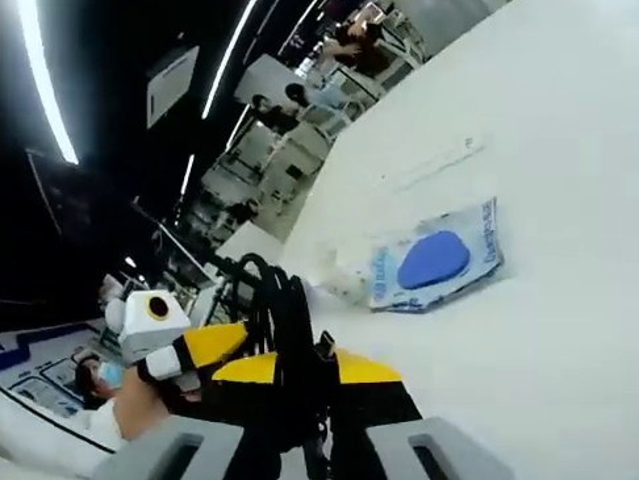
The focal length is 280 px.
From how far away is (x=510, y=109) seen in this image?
34.1 cm

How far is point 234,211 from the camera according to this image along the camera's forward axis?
5267 millimetres

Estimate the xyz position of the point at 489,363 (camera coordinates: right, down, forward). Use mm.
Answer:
(164, 118, 210)

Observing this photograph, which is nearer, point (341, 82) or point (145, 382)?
point (145, 382)

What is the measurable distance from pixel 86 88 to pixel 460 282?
2992 mm

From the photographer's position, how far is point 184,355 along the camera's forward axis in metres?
0.164

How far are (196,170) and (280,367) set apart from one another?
19.214 feet

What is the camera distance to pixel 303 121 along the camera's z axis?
11.692 feet

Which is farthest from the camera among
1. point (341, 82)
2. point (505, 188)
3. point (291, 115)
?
point (291, 115)

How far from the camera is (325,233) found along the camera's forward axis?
2.407ft

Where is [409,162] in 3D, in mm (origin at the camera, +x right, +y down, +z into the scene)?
(194, -163, 555)

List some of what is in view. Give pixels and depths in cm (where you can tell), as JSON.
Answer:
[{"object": "black cable", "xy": [279, 317]}, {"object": "desk", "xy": [548, 370]}, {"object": "blue-and-white packet", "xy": [437, 264], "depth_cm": 33.1}]

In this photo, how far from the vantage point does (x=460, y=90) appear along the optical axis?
1.666 ft

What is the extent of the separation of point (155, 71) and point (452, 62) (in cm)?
306.8

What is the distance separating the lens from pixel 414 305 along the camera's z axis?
332 millimetres

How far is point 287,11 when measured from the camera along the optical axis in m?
4.000

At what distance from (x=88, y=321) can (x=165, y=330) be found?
5496mm

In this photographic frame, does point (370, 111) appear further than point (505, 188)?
Yes
